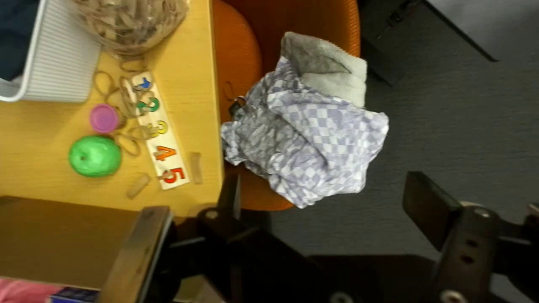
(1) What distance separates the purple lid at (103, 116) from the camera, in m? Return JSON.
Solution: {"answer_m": 0.532}
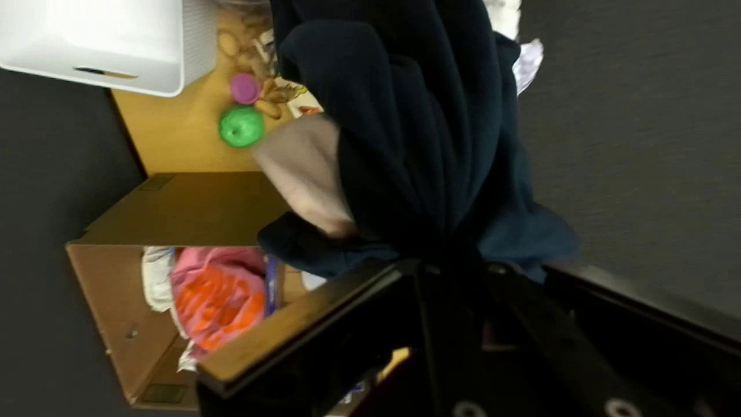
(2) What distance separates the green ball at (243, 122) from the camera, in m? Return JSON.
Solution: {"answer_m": 0.722}
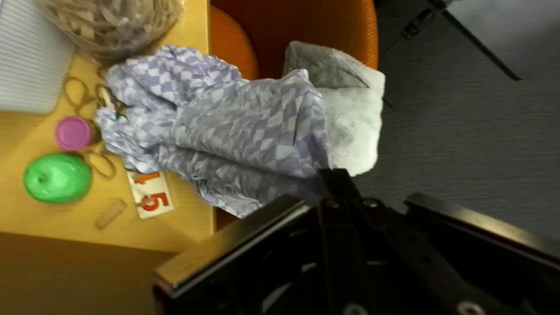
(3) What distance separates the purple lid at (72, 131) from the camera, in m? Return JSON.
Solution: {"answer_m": 0.457}
